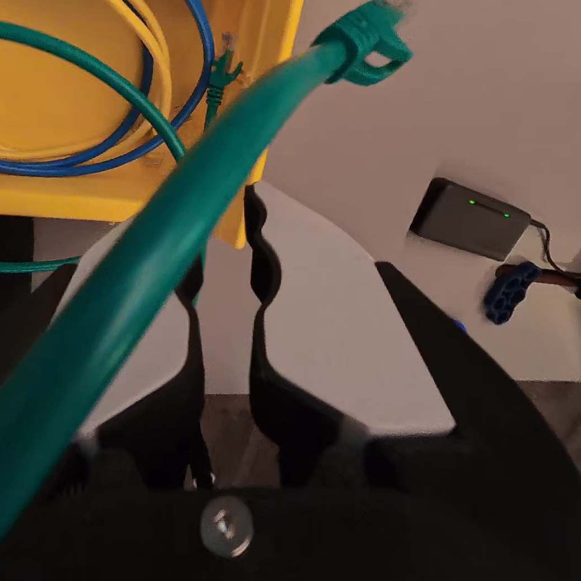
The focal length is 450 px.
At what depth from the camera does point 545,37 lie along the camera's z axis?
389 millimetres

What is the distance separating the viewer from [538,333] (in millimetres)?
662

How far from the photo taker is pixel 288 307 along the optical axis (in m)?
0.09

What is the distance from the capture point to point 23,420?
0.153 feet

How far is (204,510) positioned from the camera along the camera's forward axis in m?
0.06

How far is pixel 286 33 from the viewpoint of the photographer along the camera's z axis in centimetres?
19.2

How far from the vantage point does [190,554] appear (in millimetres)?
53

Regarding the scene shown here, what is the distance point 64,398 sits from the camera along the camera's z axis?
0.04 meters

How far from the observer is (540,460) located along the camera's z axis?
7.0cm
